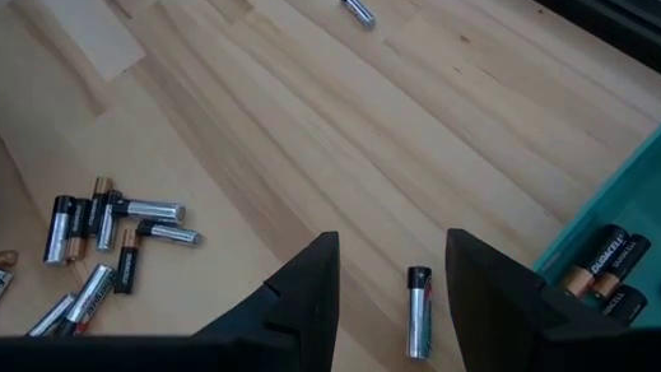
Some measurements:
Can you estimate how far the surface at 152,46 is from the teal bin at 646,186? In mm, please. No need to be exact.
383 mm
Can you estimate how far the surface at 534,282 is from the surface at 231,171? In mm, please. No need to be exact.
250 mm
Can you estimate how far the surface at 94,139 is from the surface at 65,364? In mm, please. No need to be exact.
337 mm
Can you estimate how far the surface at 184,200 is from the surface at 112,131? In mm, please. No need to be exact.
93 mm
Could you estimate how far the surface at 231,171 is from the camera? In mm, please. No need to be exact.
297 mm
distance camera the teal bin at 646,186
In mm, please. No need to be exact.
239 mm
